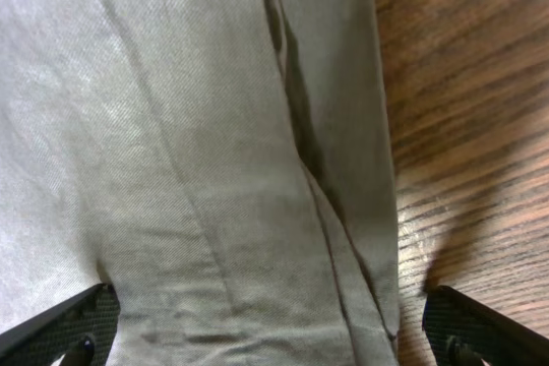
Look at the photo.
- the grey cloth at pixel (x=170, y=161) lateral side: left
